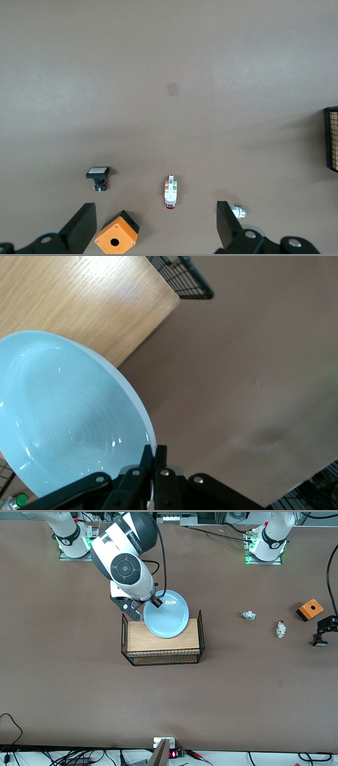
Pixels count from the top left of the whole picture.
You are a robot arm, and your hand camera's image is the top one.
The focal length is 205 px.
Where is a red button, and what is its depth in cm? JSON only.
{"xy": [170, 192], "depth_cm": 50.3}
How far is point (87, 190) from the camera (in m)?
0.546
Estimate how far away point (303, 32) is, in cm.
47.2
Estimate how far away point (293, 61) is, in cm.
48.3
